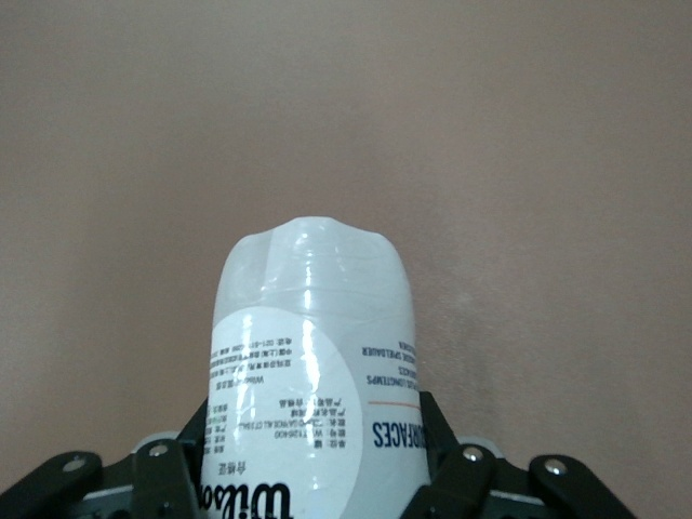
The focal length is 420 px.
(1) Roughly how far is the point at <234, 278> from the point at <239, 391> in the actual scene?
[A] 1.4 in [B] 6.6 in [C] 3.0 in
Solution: [A]
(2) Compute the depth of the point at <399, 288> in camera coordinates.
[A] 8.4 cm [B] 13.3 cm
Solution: [B]
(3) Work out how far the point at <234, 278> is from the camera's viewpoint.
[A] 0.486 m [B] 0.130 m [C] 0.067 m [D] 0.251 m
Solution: [B]
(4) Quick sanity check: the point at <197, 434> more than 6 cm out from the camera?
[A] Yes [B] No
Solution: [A]
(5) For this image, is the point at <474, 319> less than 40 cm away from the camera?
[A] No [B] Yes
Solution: [B]
